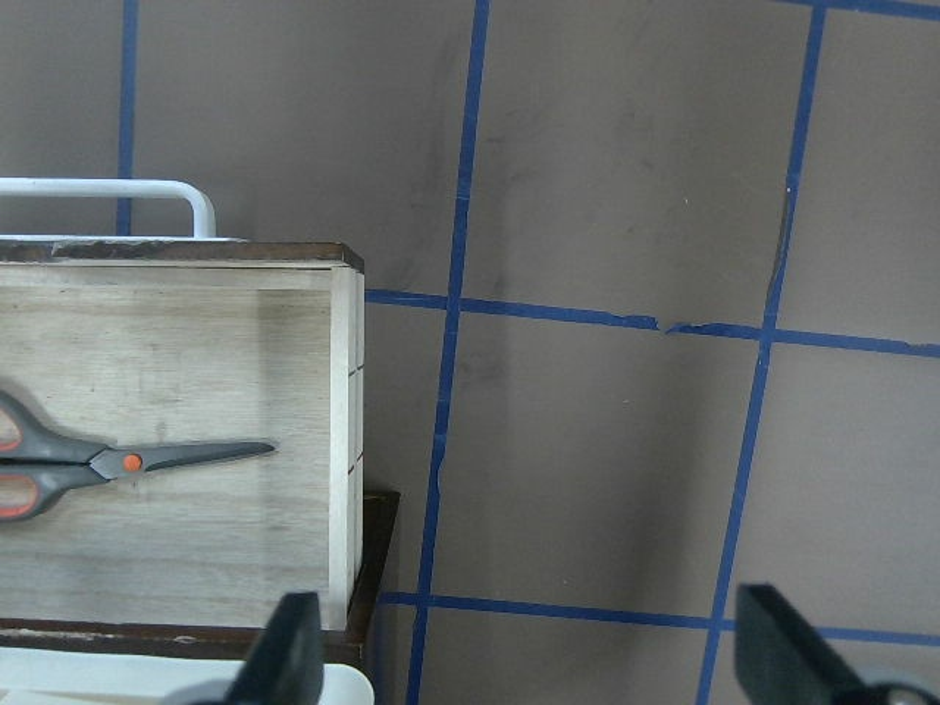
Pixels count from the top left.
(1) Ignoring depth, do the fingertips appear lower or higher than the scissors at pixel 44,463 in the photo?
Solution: Lower.
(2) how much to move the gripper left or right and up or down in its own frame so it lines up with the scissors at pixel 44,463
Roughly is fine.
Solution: Left: 0.26 m; down: 0.03 m.
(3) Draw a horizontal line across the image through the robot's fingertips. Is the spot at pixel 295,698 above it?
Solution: No.
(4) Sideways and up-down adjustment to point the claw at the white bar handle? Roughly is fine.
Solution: Left: 0.26 m; up: 0.13 m.
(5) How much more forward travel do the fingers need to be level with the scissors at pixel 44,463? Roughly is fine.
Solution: ~0.23 m.
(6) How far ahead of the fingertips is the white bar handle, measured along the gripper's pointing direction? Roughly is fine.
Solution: ~0.21 m.
